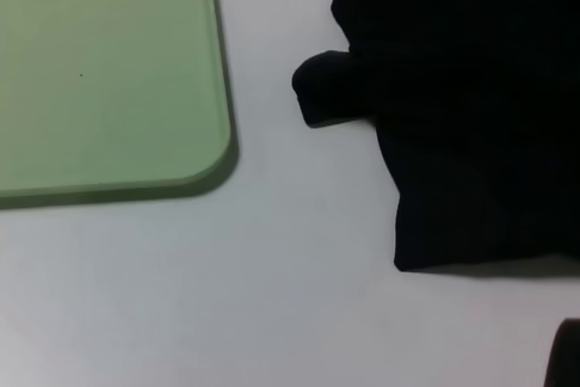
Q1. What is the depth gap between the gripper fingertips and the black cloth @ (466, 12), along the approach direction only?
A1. 13.2 in.

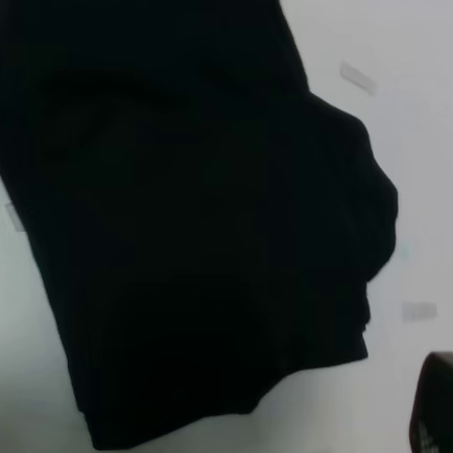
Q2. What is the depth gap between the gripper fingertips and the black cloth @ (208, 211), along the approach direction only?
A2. 6.6 in.

